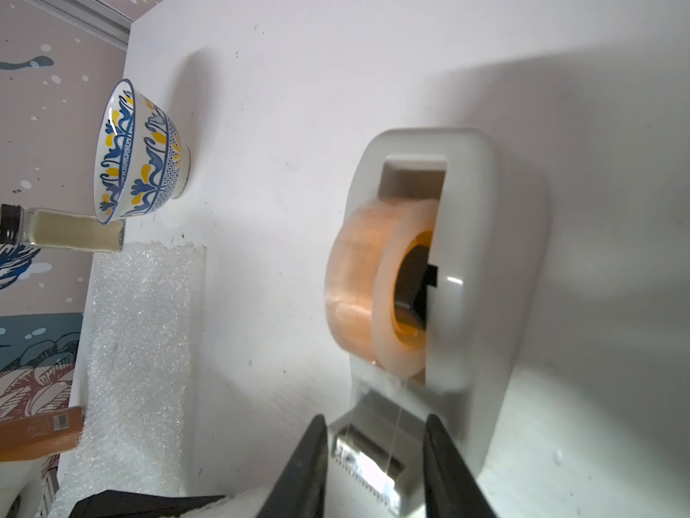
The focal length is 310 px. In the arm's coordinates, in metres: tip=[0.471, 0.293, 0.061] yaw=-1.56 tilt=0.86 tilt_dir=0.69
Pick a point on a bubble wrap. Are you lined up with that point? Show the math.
Bubble wrap: pixel (147, 290)
Where the gripper would land, going straight down: (406, 416)
Gap right in the picture: about -0.332 m
Gap up in the picture: about 0.053 m
Picture right, in the arm's axes = (cos(yaw), sin(yaw)) = (cos(-1.56), sin(-1.56)) = (0.011, -1.000)
Picture up, in the arm's axes = (-sin(yaw), cos(yaw)) = (1.000, 0.011)
Move = gap right * picture right + gap up * picture up = -0.332 * (0.011, -1.000) + 0.053 * (1.000, 0.011) = (0.049, 0.333) m
Target = tip + move = (0.471, 0.293) + (0.049, 0.333) = (0.520, 0.626) m
Length of the move = sqrt(0.049^2 + 0.333^2) = 0.337 m
Lined up (within 0.02 m)? 0.337 >= 0.02, so no
